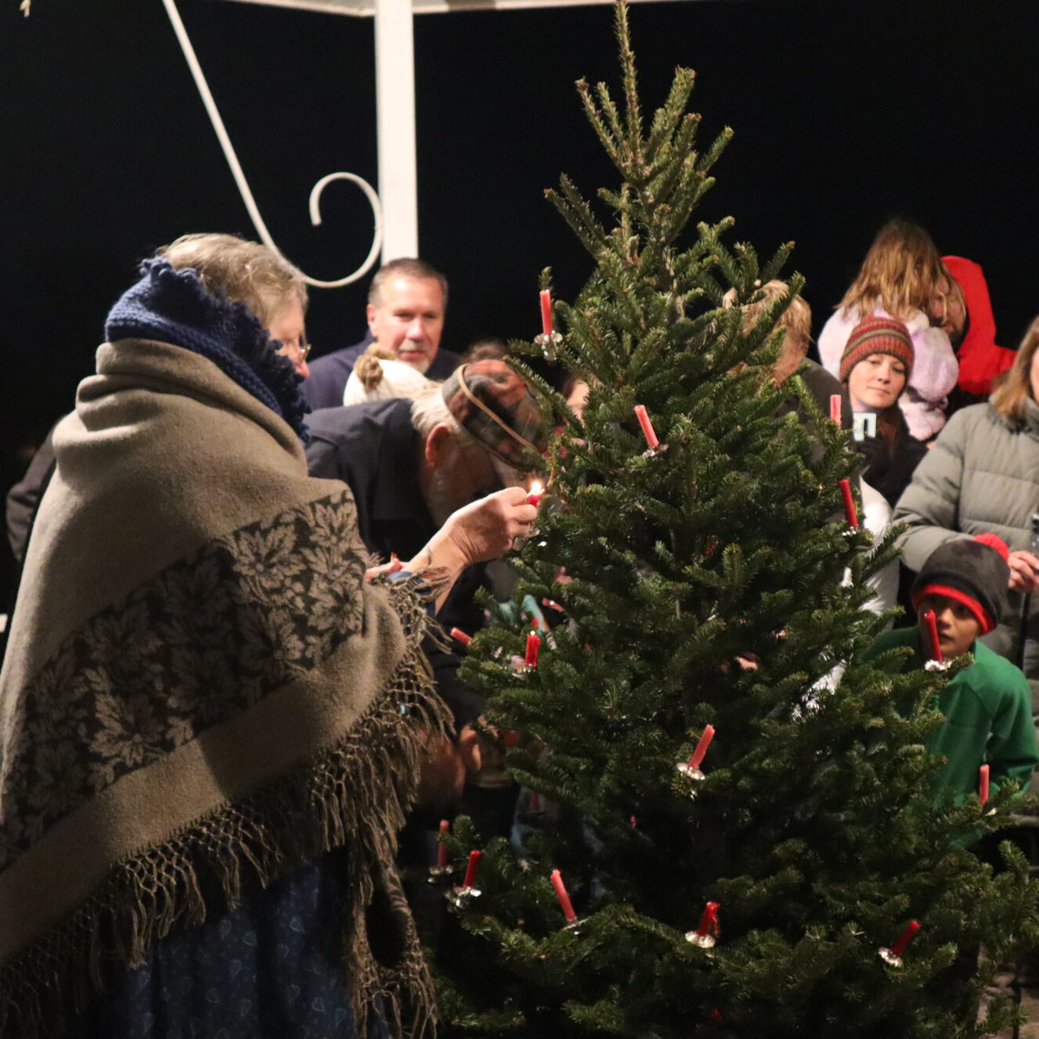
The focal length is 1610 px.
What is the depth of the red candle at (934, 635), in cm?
364.8
